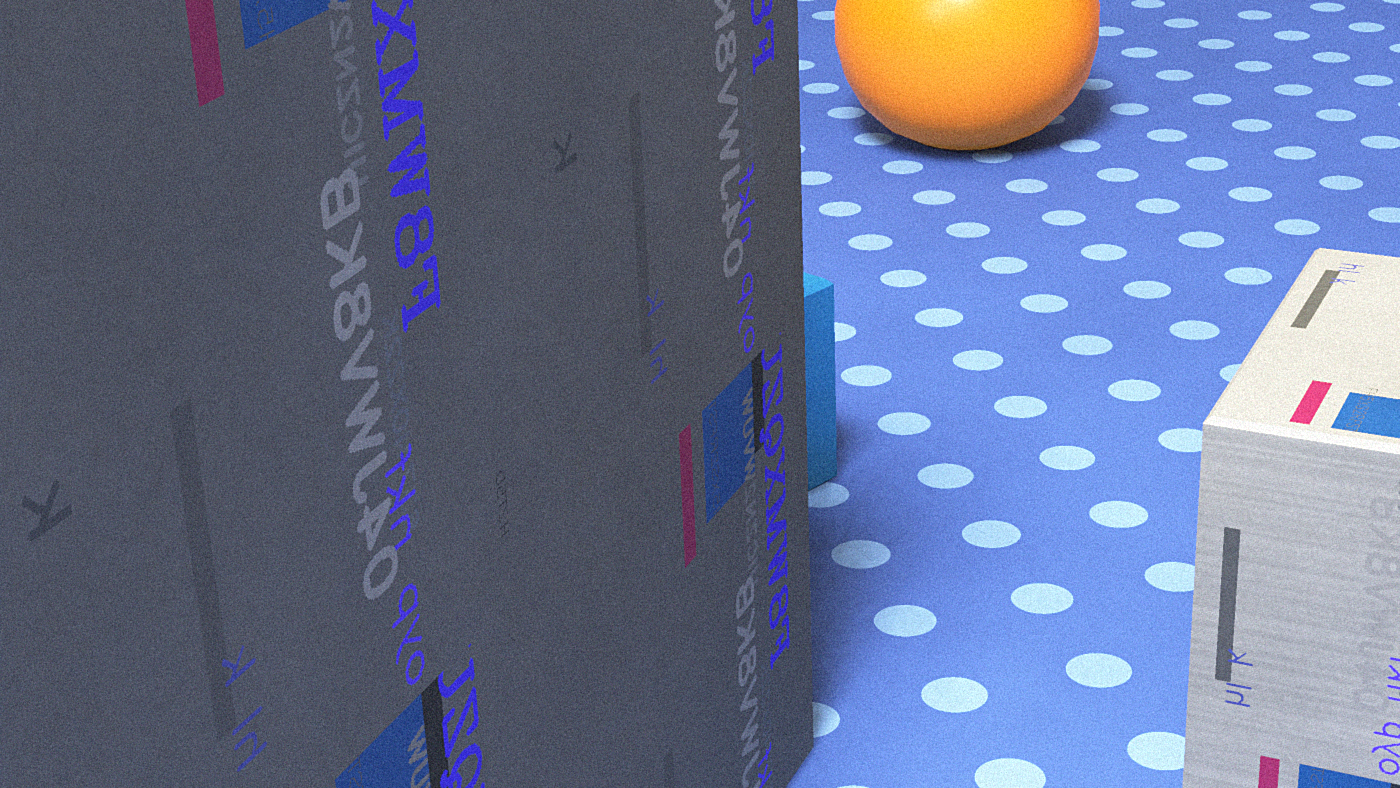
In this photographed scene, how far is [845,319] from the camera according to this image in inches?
19.94

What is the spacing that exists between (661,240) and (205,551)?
0.093 meters

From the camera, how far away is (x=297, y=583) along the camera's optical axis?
0.210m

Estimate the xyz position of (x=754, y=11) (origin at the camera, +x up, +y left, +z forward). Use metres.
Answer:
(0.048, -0.007, 0.292)

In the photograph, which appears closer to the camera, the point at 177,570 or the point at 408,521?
the point at 177,570

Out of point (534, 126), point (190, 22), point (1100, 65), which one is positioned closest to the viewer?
point (190, 22)

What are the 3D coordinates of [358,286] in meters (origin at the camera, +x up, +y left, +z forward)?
(0.010, 0.031, 0.213)

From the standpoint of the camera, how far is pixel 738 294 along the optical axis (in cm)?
30.0

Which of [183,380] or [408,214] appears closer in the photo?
[183,380]

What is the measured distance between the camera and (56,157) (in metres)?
0.171

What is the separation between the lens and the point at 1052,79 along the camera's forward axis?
1.901ft

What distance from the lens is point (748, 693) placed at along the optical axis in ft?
1.060

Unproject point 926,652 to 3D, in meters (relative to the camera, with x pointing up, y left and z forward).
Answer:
(-0.042, -0.037, 0.378)

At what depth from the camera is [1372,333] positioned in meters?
0.303

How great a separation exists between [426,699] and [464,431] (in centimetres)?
2.7

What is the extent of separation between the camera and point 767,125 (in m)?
0.301

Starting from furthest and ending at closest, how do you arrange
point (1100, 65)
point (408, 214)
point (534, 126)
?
point (1100, 65) → point (534, 126) → point (408, 214)

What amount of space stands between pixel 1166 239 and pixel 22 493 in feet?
1.328

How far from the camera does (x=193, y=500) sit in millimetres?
193

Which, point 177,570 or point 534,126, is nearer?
point 177,570

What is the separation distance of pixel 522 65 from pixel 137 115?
6.4cm

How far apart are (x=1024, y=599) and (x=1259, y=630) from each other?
4.08 inches

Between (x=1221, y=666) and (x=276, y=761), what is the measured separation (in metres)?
0.134
